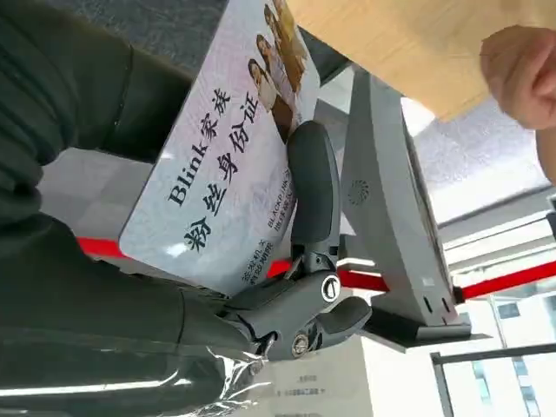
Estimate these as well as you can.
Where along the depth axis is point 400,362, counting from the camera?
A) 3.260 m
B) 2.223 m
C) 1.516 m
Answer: A) 3.260 m
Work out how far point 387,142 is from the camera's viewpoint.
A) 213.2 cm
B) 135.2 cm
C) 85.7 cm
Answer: B) 135.2 cm
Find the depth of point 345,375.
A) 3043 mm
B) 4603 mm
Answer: A) 3043 mm
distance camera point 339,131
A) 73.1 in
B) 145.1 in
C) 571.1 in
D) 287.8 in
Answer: A) 73.1 in
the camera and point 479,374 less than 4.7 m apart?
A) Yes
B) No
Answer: A) Yes
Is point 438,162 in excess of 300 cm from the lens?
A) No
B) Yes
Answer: A) No
